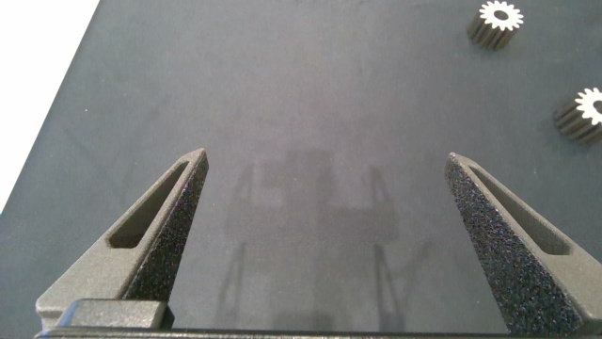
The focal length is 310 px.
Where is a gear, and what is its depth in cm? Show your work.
Pixel: (579, 114)
Edge pixels: (578, 93), (578, 140)
Apparent size = 140 - 93 = 47 px
Physical size ≈ 4.2 cm
Depth = focal length · physical size / apparent size = 310 · 4.2 / 47 = 27.7 cm
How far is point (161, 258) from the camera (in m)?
0.08
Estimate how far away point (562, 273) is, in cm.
7.0
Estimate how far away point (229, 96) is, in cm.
29.5
